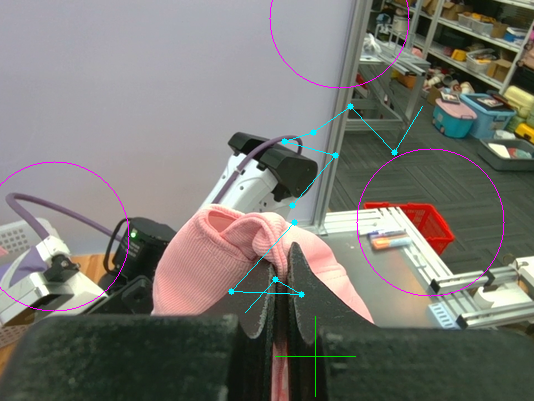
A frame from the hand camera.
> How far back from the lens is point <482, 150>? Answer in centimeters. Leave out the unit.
341.7
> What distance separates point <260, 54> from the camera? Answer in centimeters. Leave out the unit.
74.2
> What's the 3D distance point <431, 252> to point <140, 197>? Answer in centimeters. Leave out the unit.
78.8
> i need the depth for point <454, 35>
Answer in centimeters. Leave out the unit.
472.3
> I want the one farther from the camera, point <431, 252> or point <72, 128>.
point <431, 252>
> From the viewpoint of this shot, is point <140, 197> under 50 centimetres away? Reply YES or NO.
NO
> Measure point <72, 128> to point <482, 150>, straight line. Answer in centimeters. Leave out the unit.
367.6
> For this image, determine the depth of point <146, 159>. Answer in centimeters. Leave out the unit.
82.3
